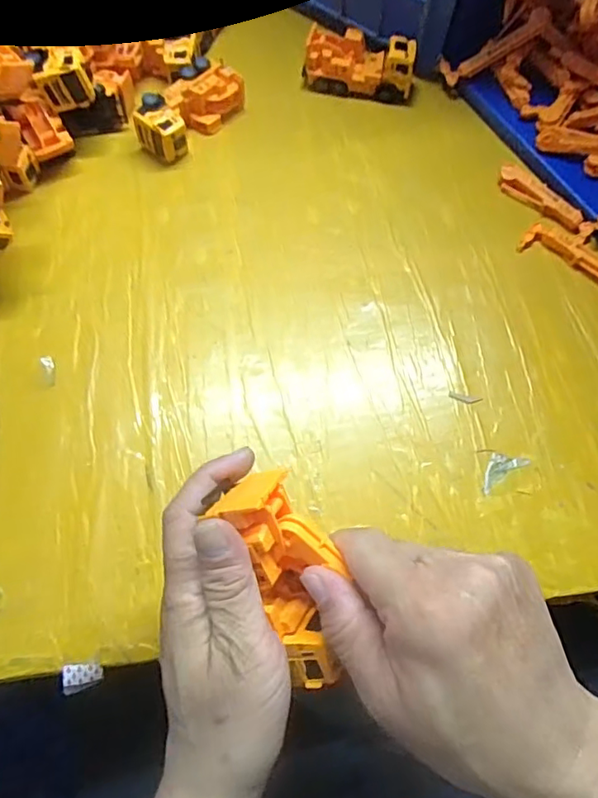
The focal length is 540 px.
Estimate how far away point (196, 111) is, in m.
0.471
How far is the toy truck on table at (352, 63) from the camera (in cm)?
51.6
